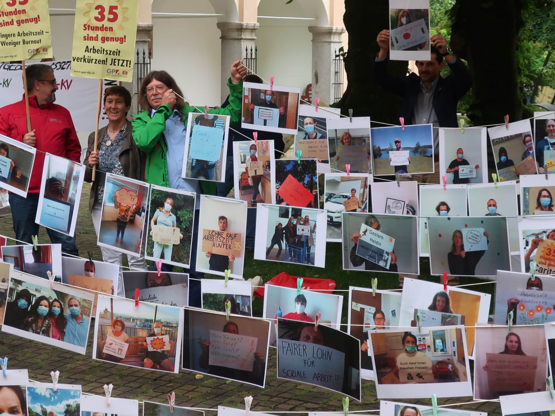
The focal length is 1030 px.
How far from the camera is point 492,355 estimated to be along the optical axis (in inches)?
191

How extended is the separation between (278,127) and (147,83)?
3.87 ft

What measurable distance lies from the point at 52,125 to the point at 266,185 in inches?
69.1

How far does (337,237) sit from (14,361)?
8.60ft

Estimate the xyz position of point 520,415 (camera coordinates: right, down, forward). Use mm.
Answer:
(1006, 859, 4269)

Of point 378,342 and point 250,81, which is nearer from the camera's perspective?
point 378,342

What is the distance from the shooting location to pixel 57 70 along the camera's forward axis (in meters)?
13.1

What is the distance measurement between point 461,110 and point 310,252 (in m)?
7.45

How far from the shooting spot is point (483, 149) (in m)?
7.97

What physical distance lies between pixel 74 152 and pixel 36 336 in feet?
9.01

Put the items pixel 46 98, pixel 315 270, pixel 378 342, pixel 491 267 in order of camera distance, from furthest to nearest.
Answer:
1. pixel 315 270
2. pixel 46 98
3. pixel 491 267
4. pixel 378 342

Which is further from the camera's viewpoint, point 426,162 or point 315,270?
point 315,270

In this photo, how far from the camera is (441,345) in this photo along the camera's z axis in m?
4.76

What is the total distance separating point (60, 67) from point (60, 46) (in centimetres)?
1110

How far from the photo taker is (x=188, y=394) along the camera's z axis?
693cm

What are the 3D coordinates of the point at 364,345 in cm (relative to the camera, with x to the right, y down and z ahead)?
(47, 74, 555)

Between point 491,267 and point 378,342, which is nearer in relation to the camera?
point 378,342

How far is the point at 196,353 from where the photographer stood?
5.35 meters

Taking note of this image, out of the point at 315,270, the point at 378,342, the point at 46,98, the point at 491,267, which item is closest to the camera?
the point at 378,342

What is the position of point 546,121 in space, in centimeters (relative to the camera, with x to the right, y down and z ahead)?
(213, -69, 825)

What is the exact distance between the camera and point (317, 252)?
644cm

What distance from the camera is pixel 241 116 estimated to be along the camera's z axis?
828 centimetres

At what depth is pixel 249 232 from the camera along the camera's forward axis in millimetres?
9440
